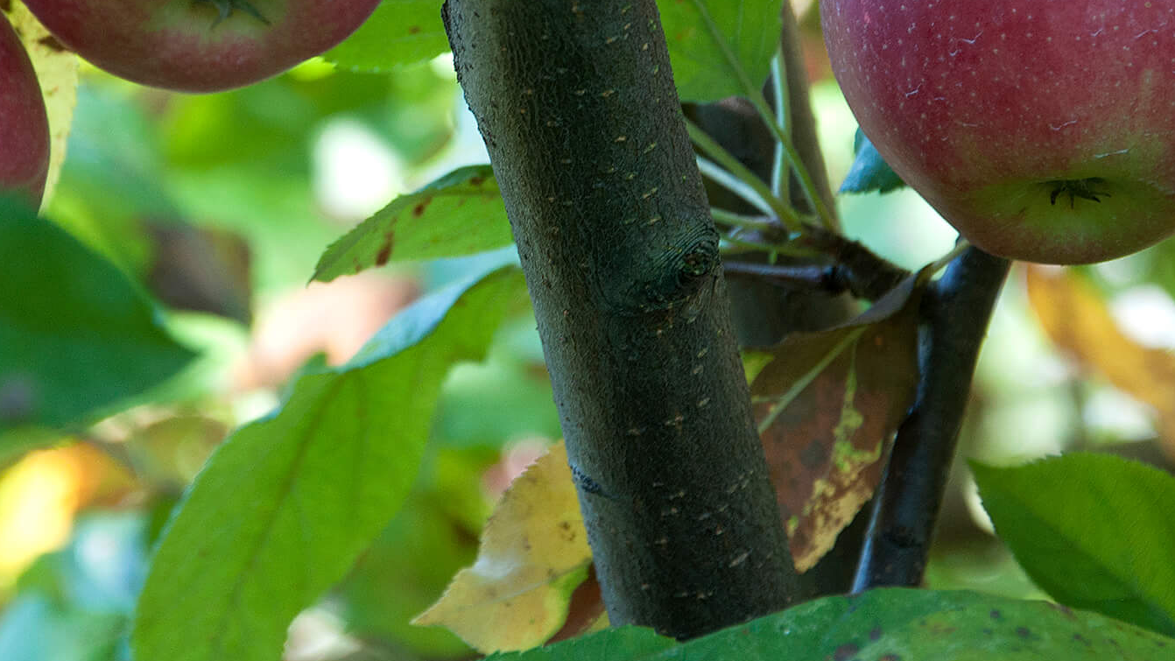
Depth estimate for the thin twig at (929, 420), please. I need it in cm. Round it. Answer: 42 centimeters.
